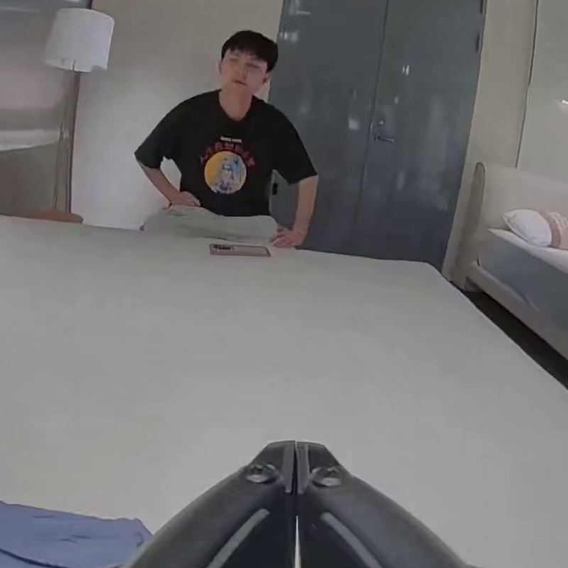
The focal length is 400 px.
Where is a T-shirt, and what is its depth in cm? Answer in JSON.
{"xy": [224, 157], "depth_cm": 143.6}
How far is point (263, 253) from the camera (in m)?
1.11
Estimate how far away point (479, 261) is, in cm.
263.9
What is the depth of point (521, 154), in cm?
268.8
